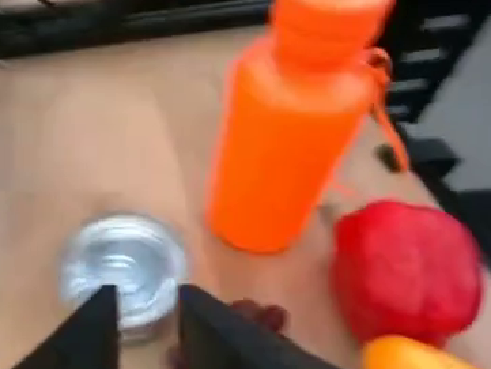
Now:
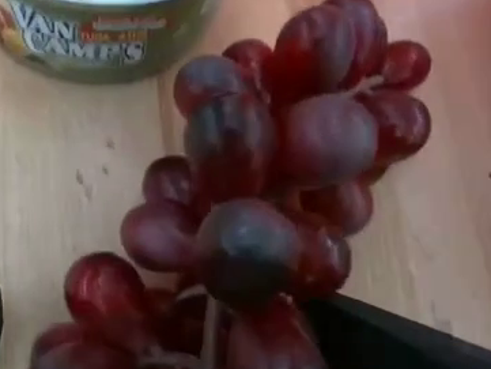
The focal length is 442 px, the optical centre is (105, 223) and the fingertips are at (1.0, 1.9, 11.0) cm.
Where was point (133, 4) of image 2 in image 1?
[145, 324]
